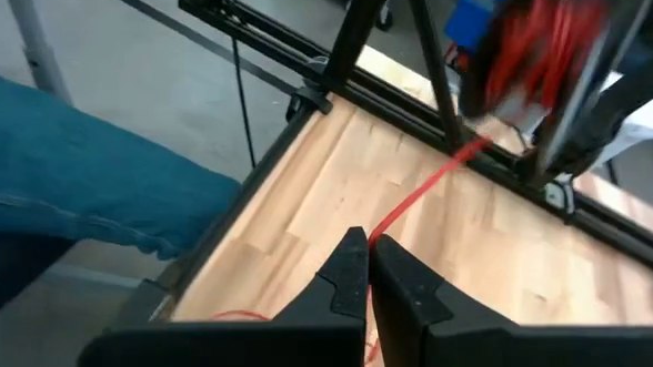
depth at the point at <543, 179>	56.1 centimeters
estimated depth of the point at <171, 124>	137.2 centimeters
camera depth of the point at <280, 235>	40.5 centimeters
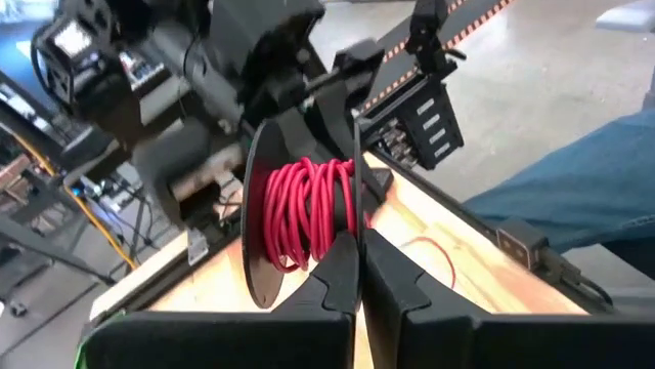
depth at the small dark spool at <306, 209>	11.8 centimeters
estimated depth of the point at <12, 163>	258.4 centimeters
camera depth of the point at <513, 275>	38.4 centimeters
